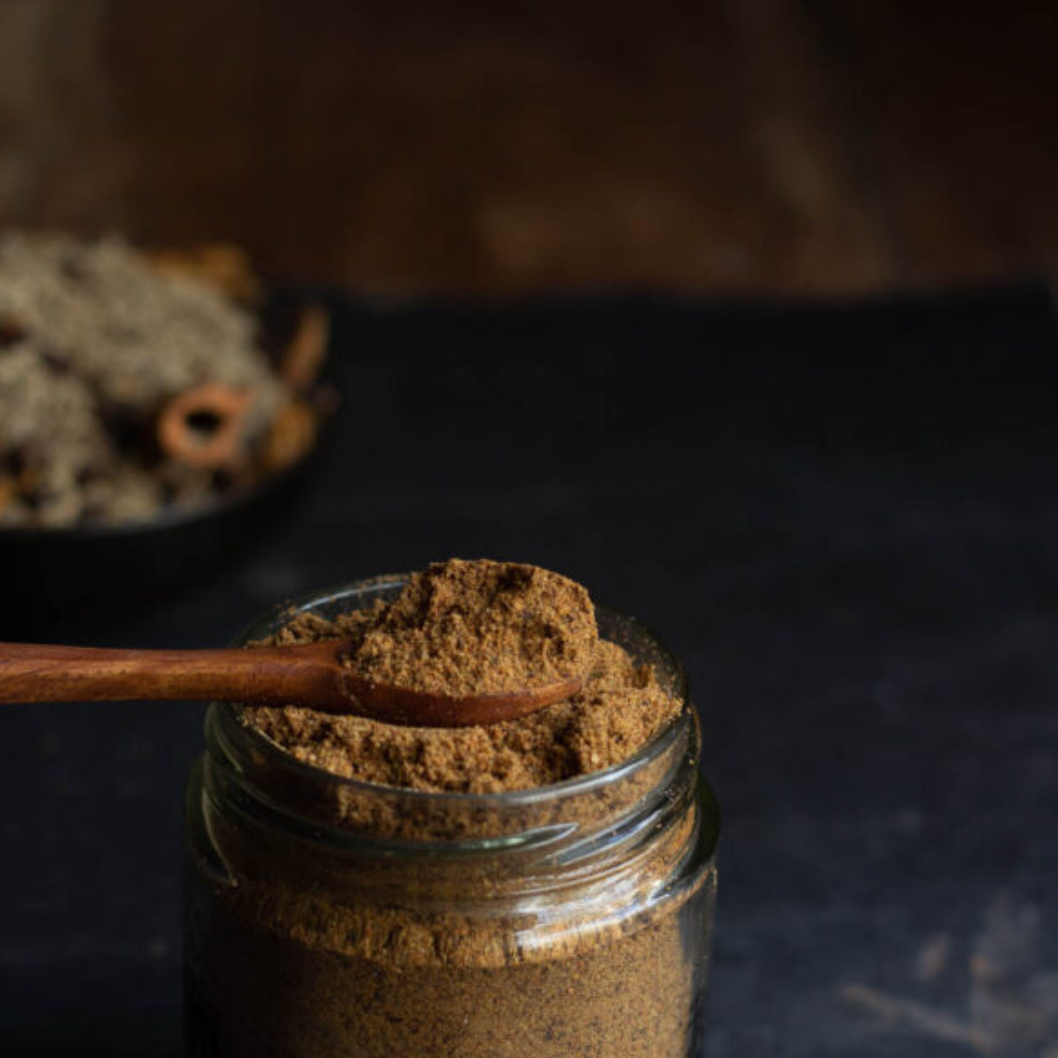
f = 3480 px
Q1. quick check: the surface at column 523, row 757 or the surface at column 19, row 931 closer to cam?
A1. The surface at column 523, row 757.

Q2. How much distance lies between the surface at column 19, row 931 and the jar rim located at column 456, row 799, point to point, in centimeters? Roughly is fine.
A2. ~16 cm.

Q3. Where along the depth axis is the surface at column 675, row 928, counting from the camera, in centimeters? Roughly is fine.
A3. ~49 cm.

